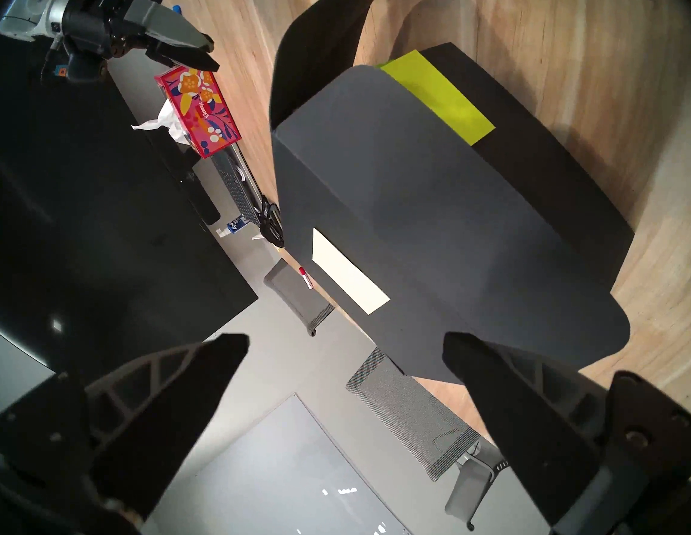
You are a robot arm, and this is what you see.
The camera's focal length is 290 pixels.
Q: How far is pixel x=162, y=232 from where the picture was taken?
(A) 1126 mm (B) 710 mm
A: (A)
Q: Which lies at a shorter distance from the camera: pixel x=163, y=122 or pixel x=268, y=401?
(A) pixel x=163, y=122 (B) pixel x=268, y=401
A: (A)
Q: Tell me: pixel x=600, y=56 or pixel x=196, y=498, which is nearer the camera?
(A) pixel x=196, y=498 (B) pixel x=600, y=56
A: (B)
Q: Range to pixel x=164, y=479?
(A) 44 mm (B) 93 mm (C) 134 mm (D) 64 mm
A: (D)
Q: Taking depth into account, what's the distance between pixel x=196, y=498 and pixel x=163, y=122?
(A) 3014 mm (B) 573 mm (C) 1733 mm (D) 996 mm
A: (A)
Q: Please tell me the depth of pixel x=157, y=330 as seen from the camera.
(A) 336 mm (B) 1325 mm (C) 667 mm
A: (B)
